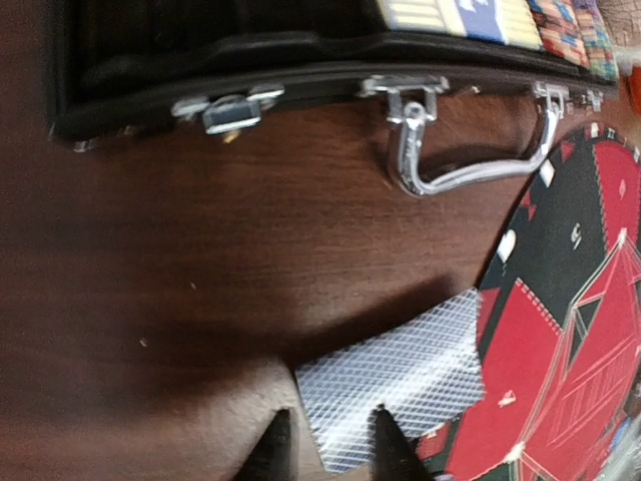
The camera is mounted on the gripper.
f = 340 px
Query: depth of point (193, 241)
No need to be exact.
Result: 101 mm
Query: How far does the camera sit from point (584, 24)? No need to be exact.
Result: 130 mm
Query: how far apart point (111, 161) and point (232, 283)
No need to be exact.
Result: 57 mm
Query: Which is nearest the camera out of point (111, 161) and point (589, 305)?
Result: point (111, 161)
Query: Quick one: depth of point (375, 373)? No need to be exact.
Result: 113 mm
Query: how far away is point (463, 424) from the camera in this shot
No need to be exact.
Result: 154 mm
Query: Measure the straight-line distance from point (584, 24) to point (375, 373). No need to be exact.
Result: 224 mm
